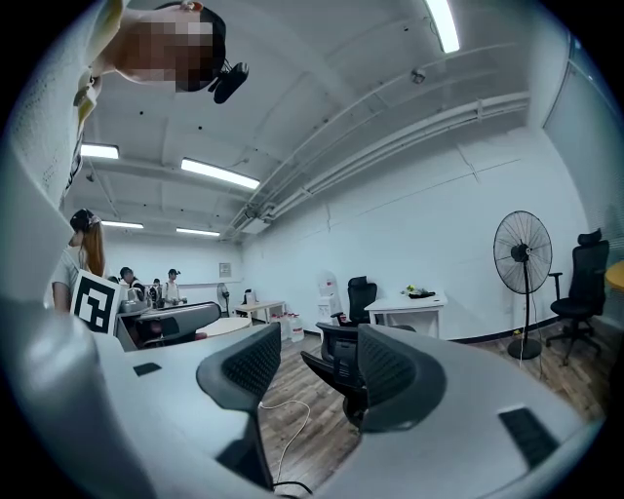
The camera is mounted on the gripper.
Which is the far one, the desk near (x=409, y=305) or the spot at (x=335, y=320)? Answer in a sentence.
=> Of the desk near (x=409, y=305) and the spot at (x=335, y=320), the one farther from the camera is the spot at (x=335, y=320).
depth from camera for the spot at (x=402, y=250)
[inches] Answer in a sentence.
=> The distance from the camera to the spot at (x=402, y=250) is 79.4 inches.
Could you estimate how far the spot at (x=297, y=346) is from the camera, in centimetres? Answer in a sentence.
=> The spot at (x=297, y=346) sits 259.3 centimetres from the camera.
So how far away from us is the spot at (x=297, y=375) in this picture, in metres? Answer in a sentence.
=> In camera coordinates, the spot at (x=297, y=375) has a depth of 1.623 metres.
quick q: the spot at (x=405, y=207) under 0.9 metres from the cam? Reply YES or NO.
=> NO.
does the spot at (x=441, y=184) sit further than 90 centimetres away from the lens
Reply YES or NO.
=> YES.
